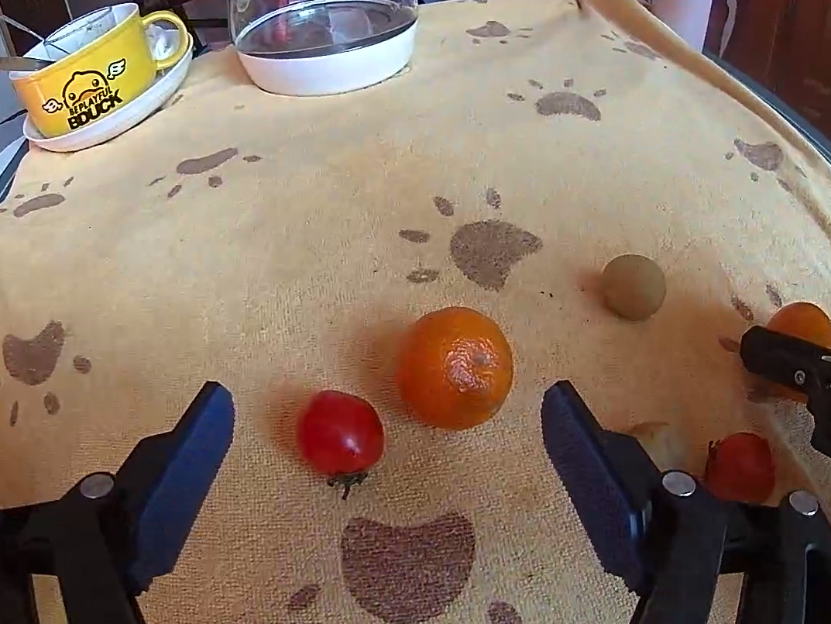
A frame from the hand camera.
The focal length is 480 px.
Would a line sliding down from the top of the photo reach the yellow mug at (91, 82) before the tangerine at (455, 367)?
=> yes
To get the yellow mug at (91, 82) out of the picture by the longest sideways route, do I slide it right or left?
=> right
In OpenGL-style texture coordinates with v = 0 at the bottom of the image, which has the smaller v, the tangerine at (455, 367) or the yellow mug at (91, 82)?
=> the tangerine
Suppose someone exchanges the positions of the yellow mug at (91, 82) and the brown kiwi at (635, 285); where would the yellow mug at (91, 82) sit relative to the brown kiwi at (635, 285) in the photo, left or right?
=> right
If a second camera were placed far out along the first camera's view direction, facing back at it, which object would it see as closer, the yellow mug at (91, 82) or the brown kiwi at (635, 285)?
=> the yellow mug
